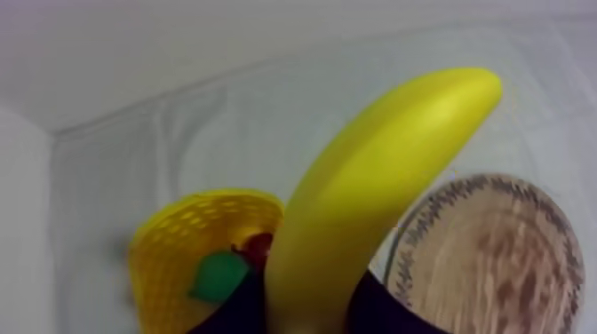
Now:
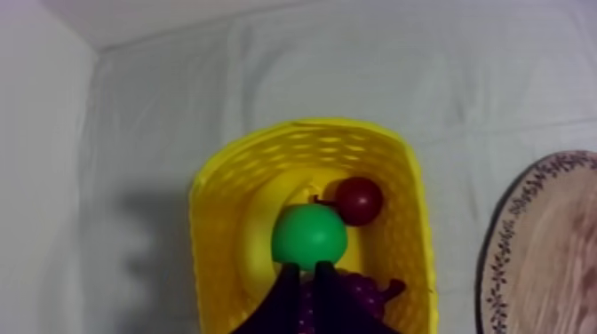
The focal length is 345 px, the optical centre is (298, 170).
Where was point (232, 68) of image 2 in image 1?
[161, 146]
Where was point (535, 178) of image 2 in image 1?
[430, 210]
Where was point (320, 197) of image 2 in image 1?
[234, 249]
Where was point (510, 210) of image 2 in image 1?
[406, 241]
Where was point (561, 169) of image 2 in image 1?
[459, 196]
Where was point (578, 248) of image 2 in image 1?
[488, 265]
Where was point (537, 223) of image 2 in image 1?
[437, 249]
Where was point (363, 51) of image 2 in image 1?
[267, 119]
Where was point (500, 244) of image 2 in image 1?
[400, 273]
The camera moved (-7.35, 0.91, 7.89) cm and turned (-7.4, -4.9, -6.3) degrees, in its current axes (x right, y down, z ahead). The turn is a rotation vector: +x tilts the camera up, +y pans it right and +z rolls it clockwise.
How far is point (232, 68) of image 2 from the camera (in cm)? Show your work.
Match in image 1: (161, 146)
Lens distortion: too large to triangulate
Estimated depth ≈ 43.0 cm
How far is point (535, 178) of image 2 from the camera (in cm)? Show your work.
Match in image 1: (430, 210)
Lens distortion: too large to triangulate
Estimated depth ≈ 33.6 cm
